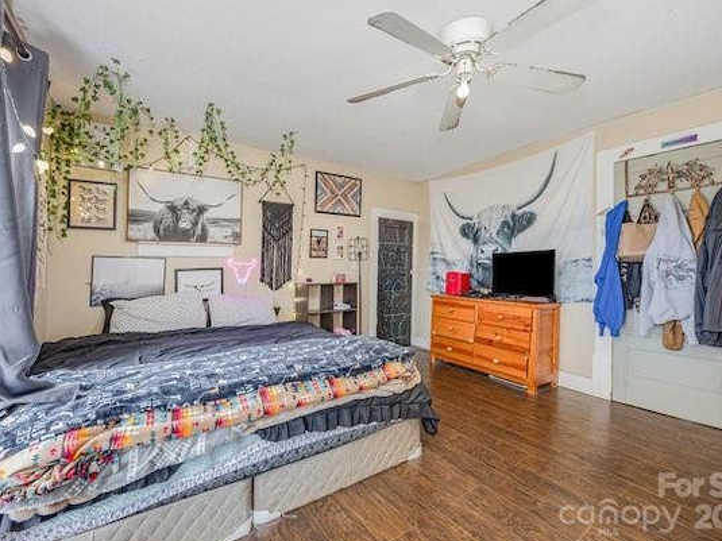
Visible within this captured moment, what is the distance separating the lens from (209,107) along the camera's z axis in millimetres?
2903

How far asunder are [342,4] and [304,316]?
306 cm

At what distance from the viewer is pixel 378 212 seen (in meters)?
4.83

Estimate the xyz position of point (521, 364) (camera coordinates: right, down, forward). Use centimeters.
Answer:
(151, 88, 330)

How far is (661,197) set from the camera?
112 inches

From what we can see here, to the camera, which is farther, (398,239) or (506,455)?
(398,239)

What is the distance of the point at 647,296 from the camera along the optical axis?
283cm

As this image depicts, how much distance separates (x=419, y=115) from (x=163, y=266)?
8.89 feet

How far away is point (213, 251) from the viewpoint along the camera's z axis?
3636 mm

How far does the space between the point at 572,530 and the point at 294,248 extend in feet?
11.1

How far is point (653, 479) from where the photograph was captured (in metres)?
1.97

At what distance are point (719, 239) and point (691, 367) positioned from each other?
1.00 metres

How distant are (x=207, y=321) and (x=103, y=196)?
142 cm

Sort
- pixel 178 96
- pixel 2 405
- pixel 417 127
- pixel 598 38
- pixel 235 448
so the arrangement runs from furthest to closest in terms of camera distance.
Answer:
pixel 417 127 > pixel 178 96 > pixel 598 38 > pixel 235 448 > pixel 2 405

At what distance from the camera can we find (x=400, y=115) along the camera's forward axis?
2970 millimetres

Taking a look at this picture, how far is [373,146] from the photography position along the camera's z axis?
3.74 metres

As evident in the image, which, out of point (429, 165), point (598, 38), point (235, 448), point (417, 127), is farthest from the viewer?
point (429, 165)

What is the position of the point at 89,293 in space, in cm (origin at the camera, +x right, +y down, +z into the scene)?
(-233, 19, 307)

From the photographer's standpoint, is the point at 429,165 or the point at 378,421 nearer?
the point at 378,421

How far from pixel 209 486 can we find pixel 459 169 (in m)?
4.26

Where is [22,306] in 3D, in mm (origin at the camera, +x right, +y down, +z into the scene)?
(-1275, 135, 1352)

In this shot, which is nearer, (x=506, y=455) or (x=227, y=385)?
(x=227, y=385)

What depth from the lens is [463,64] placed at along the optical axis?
1.75 m
